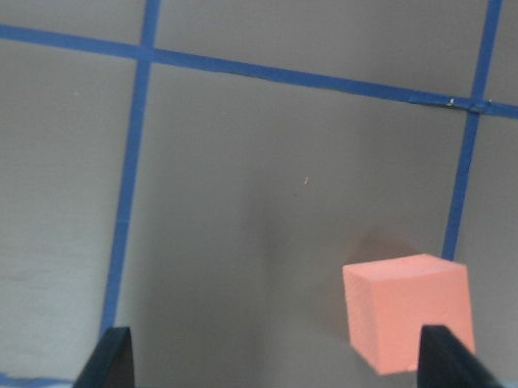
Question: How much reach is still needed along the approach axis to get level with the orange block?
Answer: ~14 cm.

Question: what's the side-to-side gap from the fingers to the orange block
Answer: Right by 8 cm.

